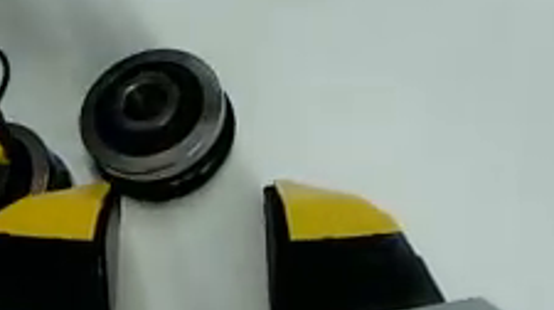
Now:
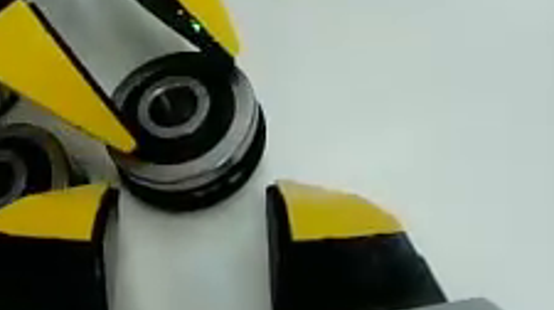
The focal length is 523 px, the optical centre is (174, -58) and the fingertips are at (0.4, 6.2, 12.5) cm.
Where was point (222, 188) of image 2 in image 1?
[196, 178]
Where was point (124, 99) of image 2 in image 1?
[98, 95]
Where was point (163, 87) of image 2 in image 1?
[136, 83]
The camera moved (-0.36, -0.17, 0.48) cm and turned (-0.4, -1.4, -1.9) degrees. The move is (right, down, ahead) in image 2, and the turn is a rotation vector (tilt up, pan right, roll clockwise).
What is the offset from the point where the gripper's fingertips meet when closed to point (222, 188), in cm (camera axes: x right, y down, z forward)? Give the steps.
Match in image 1: (196, 178)
Lens distortion: too large to triangulate
Depth by eye ≈ 11.9 cm
Right of the camera ≈ 1.2 cm
Down from the camera ≈ 6.1 cm
From the fingertips = (right, down, depth) - fingertips = (1.2, 6.1, 11.9) - (0.4, 6.2, 12.5) = (0.8, -0.1, -0.6) cm
Is that point where the fingertips would close? yes
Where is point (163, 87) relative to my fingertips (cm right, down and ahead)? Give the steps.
Match in image 1: (136, 83)
Lens distortion: too large to triangulate
Depth by eye ≈ 13.5 cm
Right of the camera = (x - centre x) · depth / focal length = (163 - 174) · 13.5 / 523 = -0.3 cm
Down from the camera = (y - centre y) · depth / focal length = (87 - (-58)) · 13.5 / 523 = 3.7 cm
From the fingertips = (right, down, depth) - fingertips = (-0.3, 3.7, 13.5) - (0.4, 6.2, 12.5) = (-0.7, -2.5, 1.0) cm
Is that point where the fingertips would close? no
